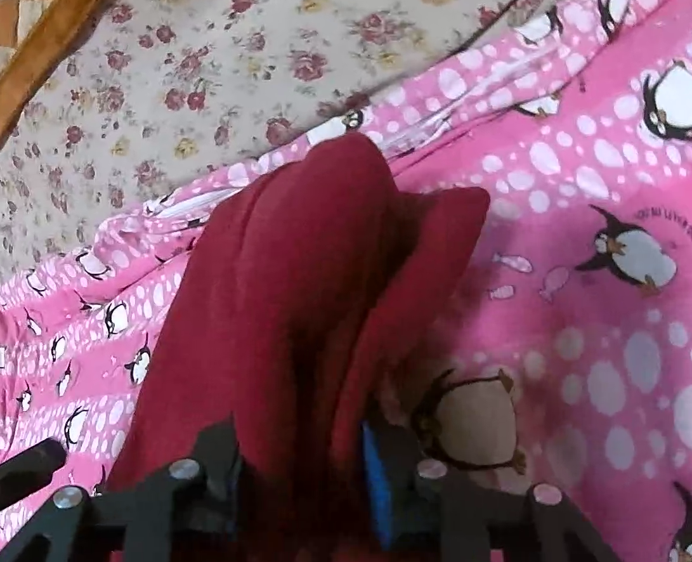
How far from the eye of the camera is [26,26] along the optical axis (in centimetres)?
26.6

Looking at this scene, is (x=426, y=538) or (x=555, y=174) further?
(x=555, y=174)

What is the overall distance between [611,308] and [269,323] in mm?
143

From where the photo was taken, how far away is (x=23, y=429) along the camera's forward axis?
16.58 inches

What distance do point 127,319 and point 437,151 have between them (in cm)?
37.0

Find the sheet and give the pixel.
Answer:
(636,179)

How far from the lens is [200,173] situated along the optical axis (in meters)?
0.326

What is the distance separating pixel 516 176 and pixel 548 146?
0.030m

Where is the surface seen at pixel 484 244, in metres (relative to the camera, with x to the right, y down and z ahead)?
(0.075, -0.020, 0.201)

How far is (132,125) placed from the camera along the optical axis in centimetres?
34.6

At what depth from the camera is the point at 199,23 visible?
29.9 centimetres

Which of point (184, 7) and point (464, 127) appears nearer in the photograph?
point (464, 127)

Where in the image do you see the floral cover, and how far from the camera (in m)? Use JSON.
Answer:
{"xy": [287, 21], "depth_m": 0.271}

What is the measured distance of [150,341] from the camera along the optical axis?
0.327 meters

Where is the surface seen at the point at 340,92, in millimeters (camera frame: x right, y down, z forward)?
(-1, -143, 271)

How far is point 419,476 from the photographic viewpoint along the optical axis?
2.95 inches

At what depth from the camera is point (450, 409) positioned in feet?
0.505

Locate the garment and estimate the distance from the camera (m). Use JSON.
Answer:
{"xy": [293, 306], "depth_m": 0.097}

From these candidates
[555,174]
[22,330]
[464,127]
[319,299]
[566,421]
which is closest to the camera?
[319,299]

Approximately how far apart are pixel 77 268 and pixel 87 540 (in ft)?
1.513
